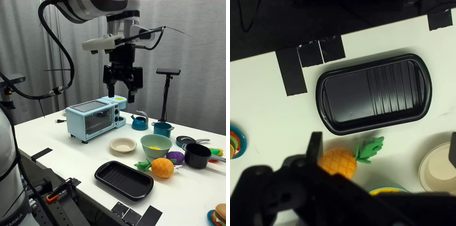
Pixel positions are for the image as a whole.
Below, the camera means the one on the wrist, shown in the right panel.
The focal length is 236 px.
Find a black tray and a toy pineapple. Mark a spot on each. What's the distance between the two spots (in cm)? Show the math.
Black tray: at (349, 94), depth: about 55.1 cm
Toy pineapple: at (339, 162), depth: about 53.4 cm
Offset across the image: about 15.7 cm
Depth offset = 55.1 - 53.4 = 1.7 cm
Distance = sqrt(offset across the image^2 + depth offset^2) = sqrt(15.7^2 + 1.7^2) = 15.8 cm
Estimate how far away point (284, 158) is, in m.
0.611
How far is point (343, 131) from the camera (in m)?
0.559
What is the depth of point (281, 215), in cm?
66.2
